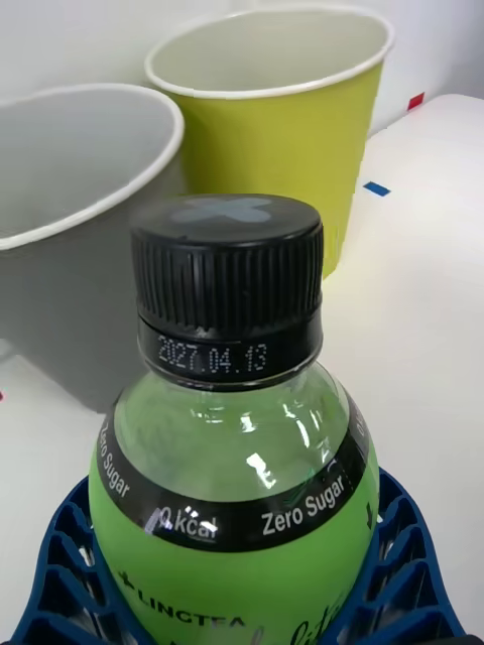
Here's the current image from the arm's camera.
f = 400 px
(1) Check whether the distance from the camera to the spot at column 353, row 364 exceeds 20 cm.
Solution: Yes.
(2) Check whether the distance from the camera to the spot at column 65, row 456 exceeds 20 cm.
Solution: Yes.
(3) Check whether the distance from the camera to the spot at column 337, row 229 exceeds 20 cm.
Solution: Yes.
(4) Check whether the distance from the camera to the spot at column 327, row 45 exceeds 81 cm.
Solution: No.
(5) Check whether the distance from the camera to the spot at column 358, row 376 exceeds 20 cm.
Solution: Yes.
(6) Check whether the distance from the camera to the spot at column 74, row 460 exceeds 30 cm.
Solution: Yes.
